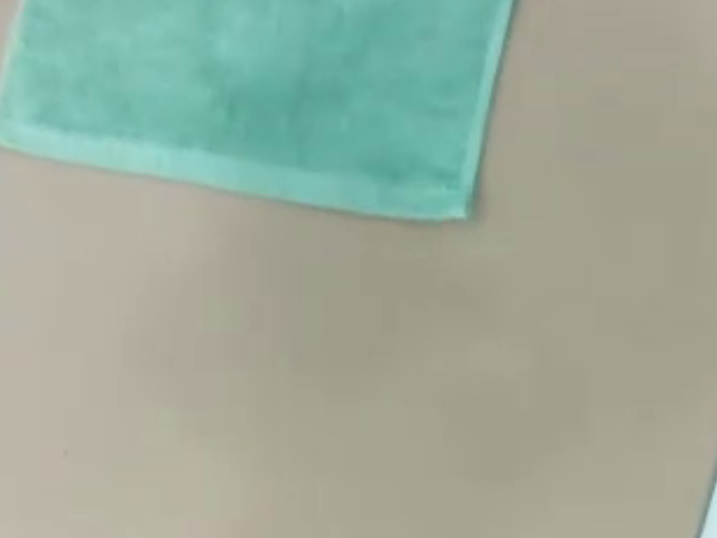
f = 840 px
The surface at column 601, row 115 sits 42.7 centimeters from the camera.
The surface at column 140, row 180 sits 51.4 centimeters from the camera.
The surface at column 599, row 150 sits 42.8 centimeters from the camera.
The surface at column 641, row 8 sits 41.9 centimeters from the camera.
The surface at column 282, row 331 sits 48.7 centimeters from the camera.
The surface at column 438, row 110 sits 45.4 centimeters from the camera.
